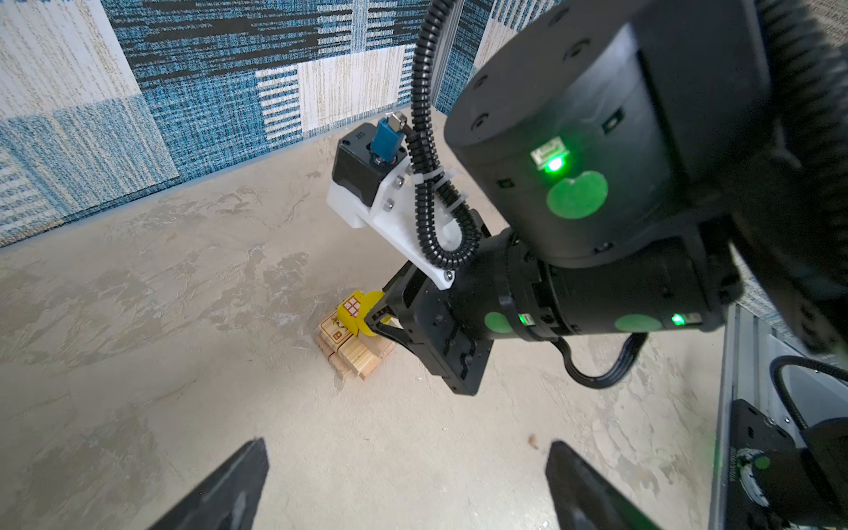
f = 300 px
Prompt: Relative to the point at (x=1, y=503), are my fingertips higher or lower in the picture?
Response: Higher.

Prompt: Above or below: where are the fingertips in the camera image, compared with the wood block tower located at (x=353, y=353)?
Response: Below.

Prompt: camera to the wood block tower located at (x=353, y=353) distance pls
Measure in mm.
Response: 291 millimeters.

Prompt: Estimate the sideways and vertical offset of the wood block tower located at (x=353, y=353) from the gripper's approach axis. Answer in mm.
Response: Left: 49 millimeters, then down: 123 millimeters.

